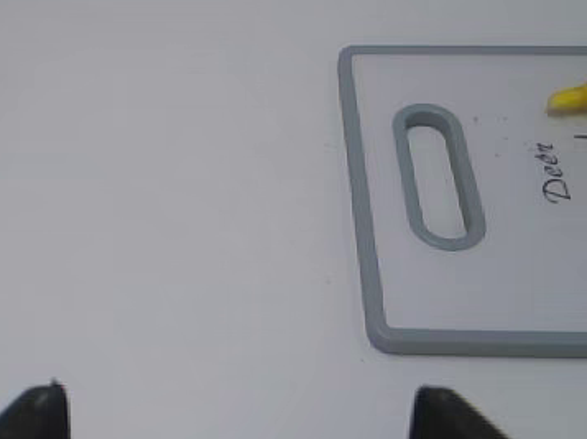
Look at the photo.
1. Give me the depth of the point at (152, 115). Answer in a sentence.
In camera coordinates, the point at (152, 115) has a depth of 48.8 centimetres.
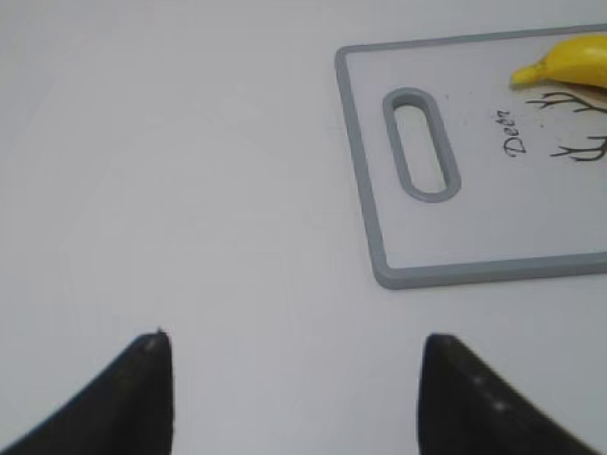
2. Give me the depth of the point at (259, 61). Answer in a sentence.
In camera coordinates, the point at (259, 61) has a depth of 52.3 centimetres.
